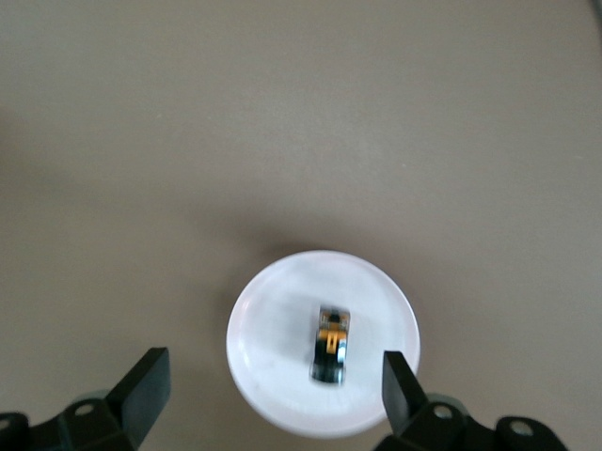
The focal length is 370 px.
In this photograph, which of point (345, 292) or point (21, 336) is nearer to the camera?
point (345, 292)

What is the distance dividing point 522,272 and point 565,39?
21.7cm

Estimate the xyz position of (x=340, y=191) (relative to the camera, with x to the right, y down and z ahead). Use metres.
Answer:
(0.036, -0.034, 0.350)

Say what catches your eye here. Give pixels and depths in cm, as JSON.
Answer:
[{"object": "plate", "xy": [273, 376], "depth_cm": 36.5}, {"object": "switch", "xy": [331, 344], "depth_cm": 33.0}]

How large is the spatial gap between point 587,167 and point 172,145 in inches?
15.50

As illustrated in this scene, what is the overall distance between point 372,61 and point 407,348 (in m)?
0.275

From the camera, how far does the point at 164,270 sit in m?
0.366

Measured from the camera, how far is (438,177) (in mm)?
344

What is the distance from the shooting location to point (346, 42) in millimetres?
336

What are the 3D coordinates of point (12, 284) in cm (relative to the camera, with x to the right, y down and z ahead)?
(-30.3, 6.0, 37.6)

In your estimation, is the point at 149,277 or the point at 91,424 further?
the point at 149,277

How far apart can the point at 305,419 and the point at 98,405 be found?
0.299m

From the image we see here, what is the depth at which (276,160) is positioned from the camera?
35.0cm

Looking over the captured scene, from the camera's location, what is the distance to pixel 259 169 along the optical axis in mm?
352

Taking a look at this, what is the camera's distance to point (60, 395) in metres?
0.385

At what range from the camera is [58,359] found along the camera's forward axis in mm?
381

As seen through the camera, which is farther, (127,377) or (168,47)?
(168,47)

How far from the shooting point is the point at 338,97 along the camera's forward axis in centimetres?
34.1
